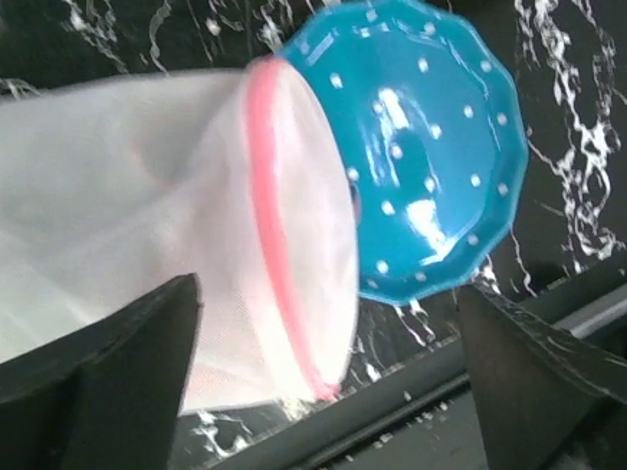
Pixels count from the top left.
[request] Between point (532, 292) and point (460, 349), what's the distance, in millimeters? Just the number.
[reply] 337
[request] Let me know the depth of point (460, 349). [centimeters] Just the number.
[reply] 12.3
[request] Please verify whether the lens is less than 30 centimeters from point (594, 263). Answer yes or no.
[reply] no
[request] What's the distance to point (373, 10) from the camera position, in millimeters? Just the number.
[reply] 348
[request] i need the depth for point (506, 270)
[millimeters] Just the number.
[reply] 419
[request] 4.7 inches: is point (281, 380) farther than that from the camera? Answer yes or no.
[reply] yes
